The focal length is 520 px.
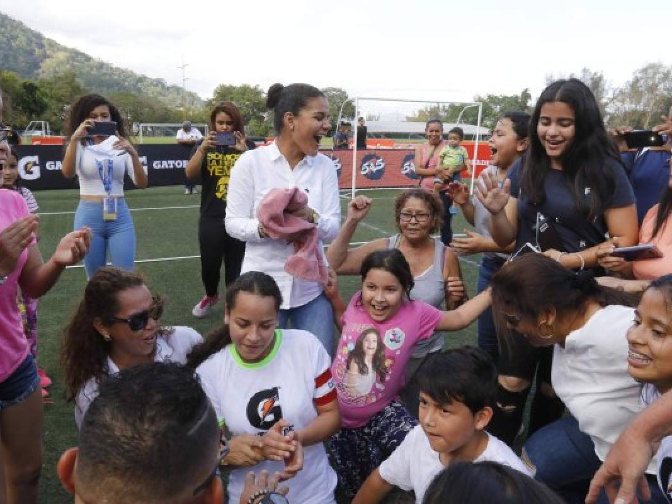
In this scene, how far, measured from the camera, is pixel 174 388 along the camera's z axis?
1155 mm

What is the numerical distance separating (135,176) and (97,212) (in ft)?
1.69

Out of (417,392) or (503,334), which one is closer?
(503,334)

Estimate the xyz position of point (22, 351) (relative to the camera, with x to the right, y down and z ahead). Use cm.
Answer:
(-135, 43, 221)

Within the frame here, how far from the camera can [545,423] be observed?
324 centimetres

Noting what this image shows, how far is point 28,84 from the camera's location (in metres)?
29.7

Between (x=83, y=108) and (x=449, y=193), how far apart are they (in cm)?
327

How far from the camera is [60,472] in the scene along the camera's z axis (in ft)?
4.00

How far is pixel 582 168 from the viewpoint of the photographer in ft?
9.00

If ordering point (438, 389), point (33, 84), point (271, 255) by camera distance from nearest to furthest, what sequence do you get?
point (438, 389) → point (271, 255) → point (33, 84)

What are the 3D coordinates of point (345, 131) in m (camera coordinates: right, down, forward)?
(0.34, -4.28, 18.44)

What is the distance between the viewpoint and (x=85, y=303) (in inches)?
101

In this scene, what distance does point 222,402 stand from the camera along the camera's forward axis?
2.36 m

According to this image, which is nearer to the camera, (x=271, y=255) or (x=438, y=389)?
(x=438, y=389)

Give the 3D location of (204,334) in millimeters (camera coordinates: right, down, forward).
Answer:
(-1331, 831, 5210)

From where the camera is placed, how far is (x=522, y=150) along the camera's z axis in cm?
451

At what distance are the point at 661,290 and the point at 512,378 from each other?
4.43 ft

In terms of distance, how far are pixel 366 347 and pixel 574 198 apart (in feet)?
4.52

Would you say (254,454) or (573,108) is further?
(573,108)

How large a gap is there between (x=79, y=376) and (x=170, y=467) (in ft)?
5.60

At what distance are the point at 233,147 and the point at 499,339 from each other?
135 inches

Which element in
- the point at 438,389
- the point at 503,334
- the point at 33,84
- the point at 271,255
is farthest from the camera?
the point at 33,84

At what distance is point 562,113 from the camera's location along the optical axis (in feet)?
8.97
